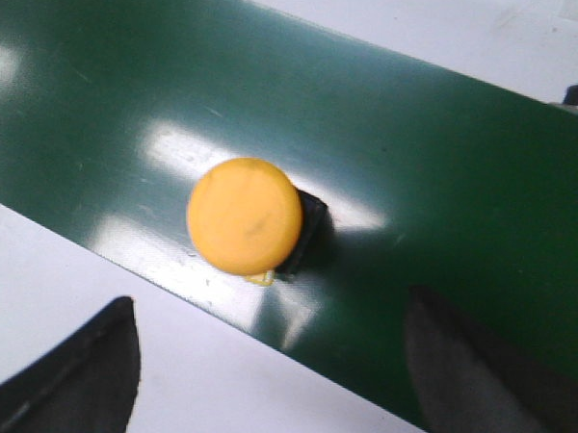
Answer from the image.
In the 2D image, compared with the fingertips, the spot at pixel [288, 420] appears lower.
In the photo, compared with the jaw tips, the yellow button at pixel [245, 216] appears higher.
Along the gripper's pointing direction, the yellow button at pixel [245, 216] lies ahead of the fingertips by 43mm.
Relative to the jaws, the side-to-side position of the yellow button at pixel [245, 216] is 9mm left.
